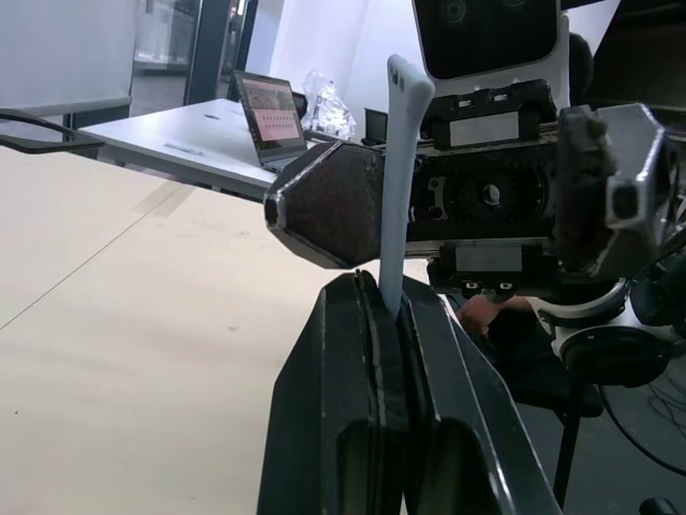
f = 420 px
What's the range from the camera to the surface at (457, 128)?
About 12.5 cm.
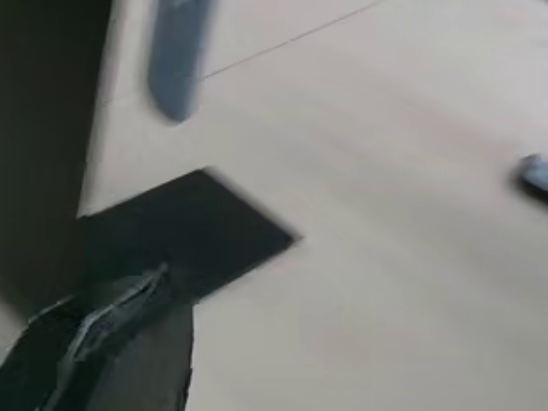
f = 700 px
What's the range from the camera to the surface at (200, 207)?
About 27.9 cm.
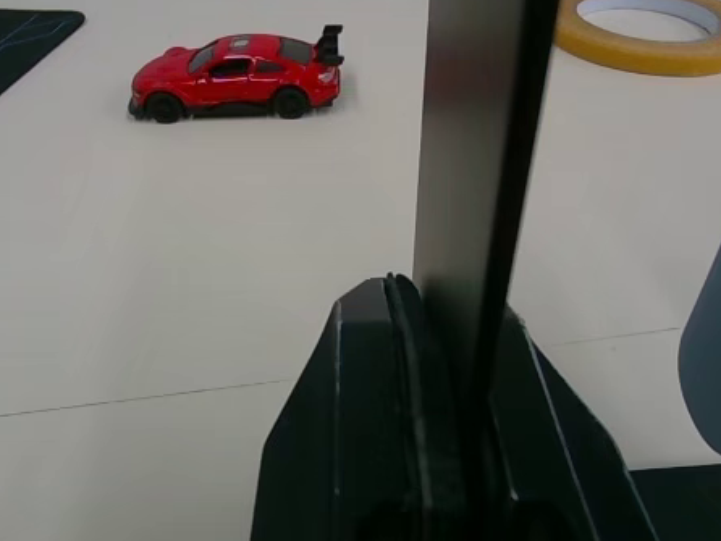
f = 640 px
What's the range from the camera to the surface at (417, 307)?
About 8.1 cm.
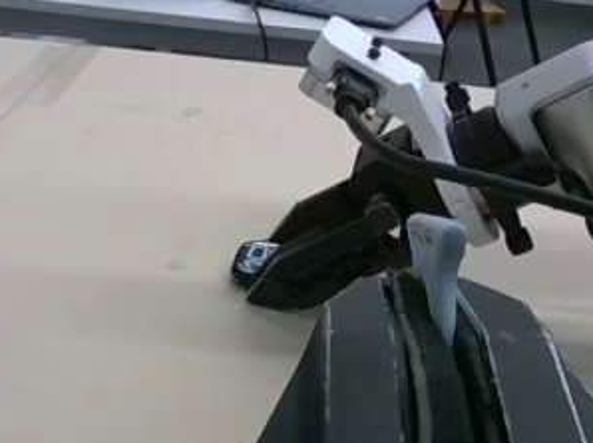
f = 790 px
What's the range from the camera to the surface at (363, 346)?
About 7.2 cm.
